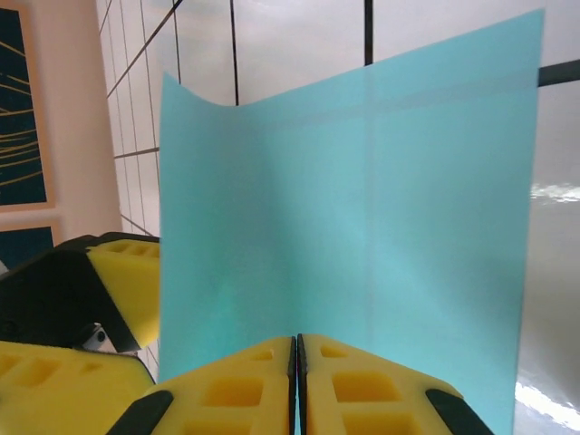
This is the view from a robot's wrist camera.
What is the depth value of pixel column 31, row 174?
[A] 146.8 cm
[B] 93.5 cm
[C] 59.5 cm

C

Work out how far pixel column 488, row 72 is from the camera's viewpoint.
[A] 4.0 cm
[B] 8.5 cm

B

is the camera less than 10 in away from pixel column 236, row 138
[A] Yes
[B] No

A

